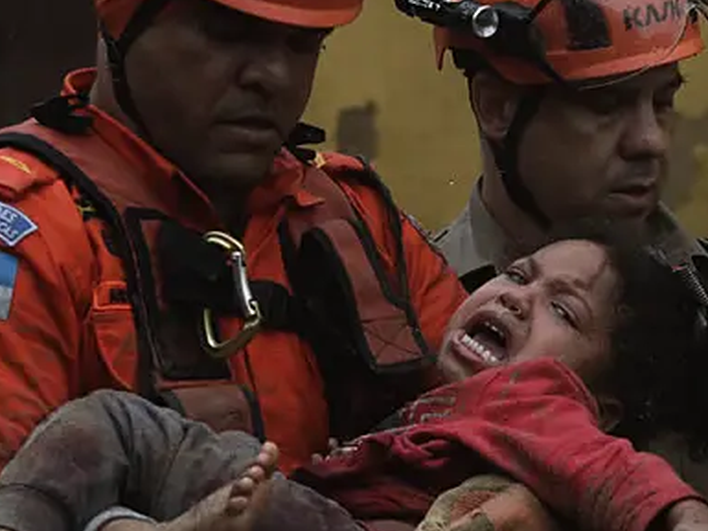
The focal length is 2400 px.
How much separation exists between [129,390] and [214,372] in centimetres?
12

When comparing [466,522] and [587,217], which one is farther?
[587,217]

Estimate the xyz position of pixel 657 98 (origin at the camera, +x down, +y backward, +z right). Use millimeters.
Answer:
(-273, -3901, 494)

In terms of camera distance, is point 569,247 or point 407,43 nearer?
point 569,247

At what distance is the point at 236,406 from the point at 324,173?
1.78 feet

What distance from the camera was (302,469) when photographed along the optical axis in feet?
9.91

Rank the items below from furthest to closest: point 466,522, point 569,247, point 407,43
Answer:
1. point 407,43
2. point 569,247
3. point 466,522

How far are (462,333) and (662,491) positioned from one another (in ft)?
1.65

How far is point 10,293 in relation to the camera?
2834 mm

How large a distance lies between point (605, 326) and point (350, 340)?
1.37 ft

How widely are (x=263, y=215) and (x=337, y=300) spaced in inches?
6.4

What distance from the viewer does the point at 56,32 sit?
6336 mm

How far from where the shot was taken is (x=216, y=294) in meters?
2.97

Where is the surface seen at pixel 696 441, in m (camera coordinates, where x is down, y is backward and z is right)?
(0.26, -3.51, 0.50)

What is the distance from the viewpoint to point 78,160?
303 centimetres

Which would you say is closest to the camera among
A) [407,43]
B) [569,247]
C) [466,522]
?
[466,522]

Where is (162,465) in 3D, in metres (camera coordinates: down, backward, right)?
(0.22, -2.69, -0.21)

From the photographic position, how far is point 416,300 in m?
3.37

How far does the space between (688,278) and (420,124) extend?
2864 millimetres

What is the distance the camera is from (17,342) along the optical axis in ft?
9.25

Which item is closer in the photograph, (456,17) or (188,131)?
(188,131)

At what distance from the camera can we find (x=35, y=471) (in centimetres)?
258

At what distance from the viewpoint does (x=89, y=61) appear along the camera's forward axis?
20.7 feet
